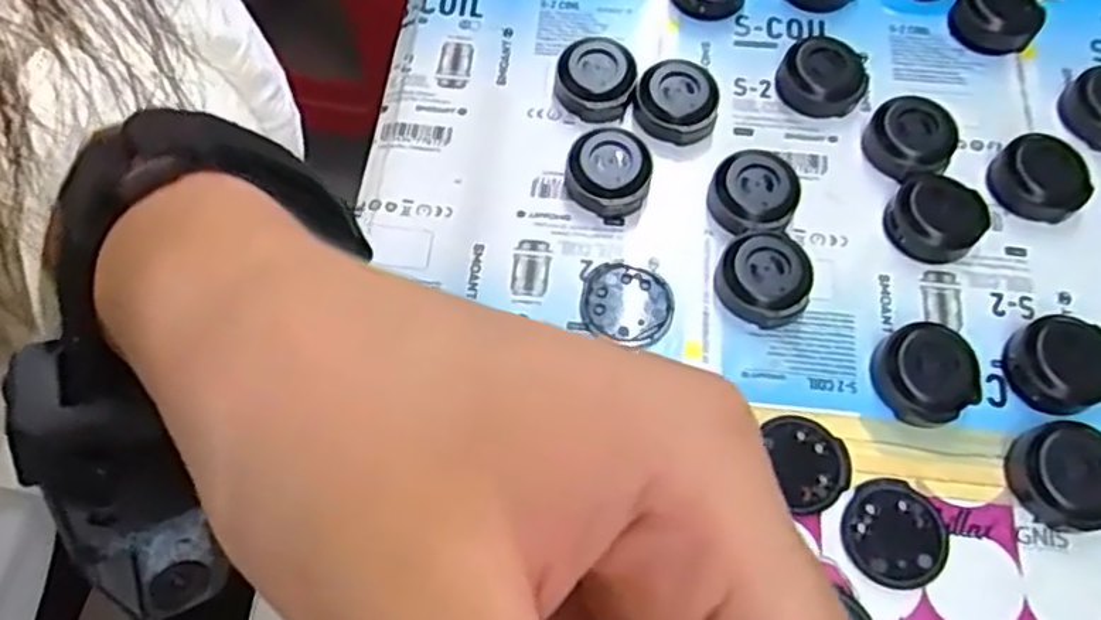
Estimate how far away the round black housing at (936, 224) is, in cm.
28.5
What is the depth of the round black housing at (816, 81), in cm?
30.9
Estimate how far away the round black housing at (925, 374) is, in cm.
25.9
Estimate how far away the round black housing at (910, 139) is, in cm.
29.5
